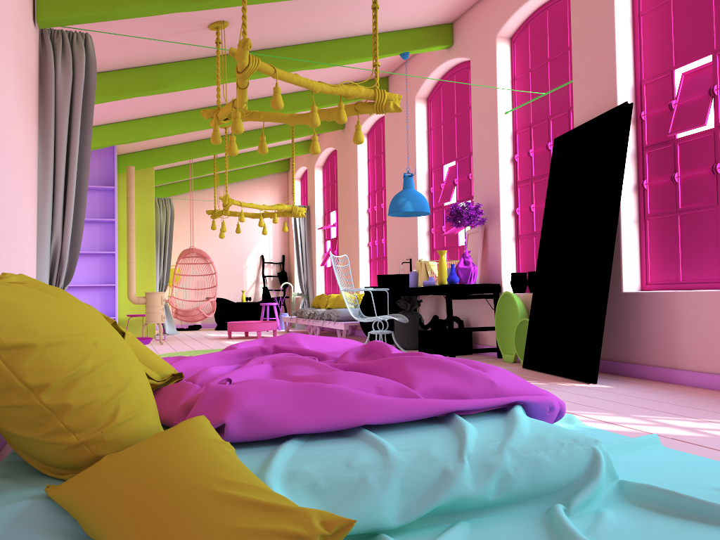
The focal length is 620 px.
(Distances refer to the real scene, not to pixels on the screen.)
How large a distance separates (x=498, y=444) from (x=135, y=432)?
1157mm

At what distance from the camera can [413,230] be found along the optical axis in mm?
8958

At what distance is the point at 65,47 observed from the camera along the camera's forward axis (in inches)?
185

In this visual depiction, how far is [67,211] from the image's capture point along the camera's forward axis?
4.60 metres

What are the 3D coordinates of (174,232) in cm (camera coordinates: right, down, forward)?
(-434, -104, 1453)

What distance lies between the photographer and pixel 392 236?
379 inches

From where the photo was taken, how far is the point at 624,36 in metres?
5.33

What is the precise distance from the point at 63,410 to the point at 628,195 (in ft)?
15.9

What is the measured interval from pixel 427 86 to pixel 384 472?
7610mm

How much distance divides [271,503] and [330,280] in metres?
11.8

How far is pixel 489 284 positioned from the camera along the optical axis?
6782mm

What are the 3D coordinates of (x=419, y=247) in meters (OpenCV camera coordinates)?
(0.84, -0.43, 8.82)

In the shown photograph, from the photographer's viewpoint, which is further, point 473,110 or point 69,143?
point 473,110

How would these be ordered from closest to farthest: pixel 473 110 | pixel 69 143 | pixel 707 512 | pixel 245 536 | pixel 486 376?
pixel 245 536 < pixel 707 512 < pixel 486 376 < pixel 69 143 < pixel 473 110

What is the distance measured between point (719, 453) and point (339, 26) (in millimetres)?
5751

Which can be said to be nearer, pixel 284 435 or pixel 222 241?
pixel 284 435

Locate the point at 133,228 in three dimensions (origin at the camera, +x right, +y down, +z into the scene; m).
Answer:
(-3.56, -0.76, 9.78)

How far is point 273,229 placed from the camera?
1539 cm

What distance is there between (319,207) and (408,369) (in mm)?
11179

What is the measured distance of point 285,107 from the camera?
30.0 feet

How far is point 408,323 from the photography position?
26.3ft

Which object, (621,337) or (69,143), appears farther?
(621,337)

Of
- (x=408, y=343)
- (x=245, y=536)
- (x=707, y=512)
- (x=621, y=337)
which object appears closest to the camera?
(x=245, y=536)
